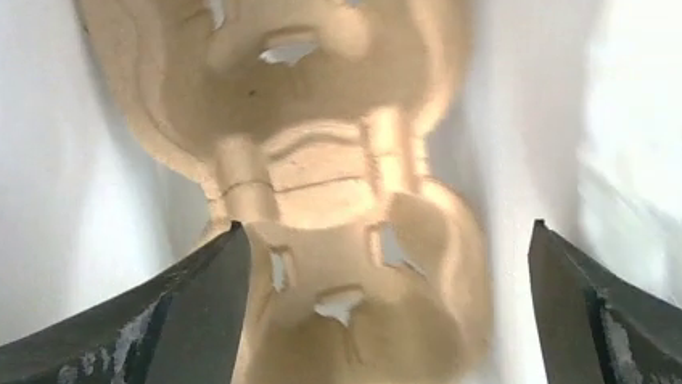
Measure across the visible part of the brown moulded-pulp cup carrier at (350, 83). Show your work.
Actual size ≈ 10.1 cm
Edges: (145, 147), (468, 48)
Size in the image = √((468 − 145)² + (147 − 48)²) = 338 px
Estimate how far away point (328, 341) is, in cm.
26.0
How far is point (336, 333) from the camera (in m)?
0.262
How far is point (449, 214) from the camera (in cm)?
21.9
